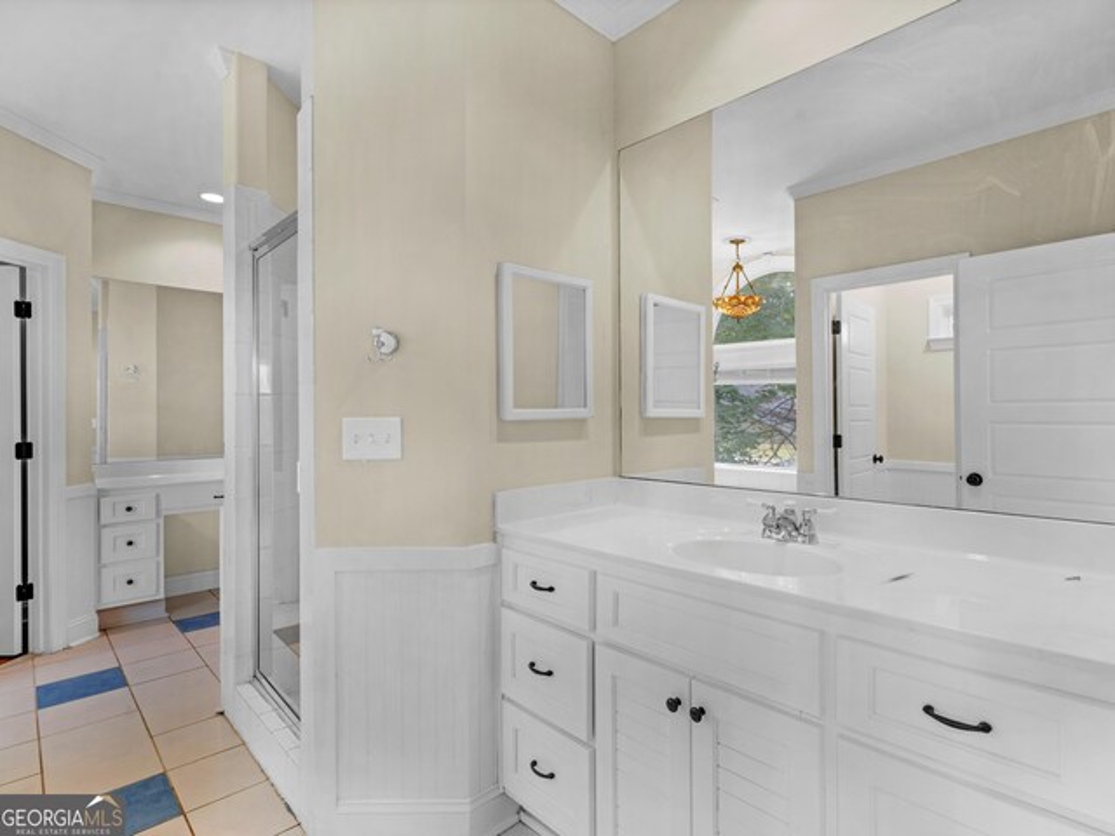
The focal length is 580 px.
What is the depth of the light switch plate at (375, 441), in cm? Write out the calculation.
Edges: (341, 439), (402, 439)
True span ≈ 17.4 cm
Span in the image = 402 − 341 = 61 px
Depth = focal length × true span / span in the image = 580 × 17.4 / 61 = 165.4 cm
